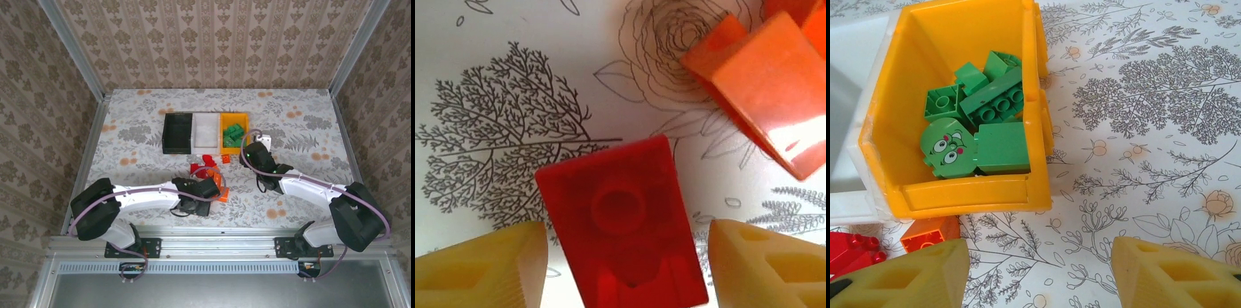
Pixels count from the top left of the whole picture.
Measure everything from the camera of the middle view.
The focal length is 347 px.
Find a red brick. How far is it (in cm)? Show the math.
Pixel: (617, 219)
Edges: (564, 251), (687, 218)
Apparent size = sqrt((687 - 564)^2 + (251 - 218)^2) = 127 px
True size: about 3.1 cm
Depth = focal length * true size / apparent size = 347 * 3.1 / 127 = 8.5 cm
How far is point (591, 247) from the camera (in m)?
0.084
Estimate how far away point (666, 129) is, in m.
0.102
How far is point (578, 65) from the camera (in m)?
0.096
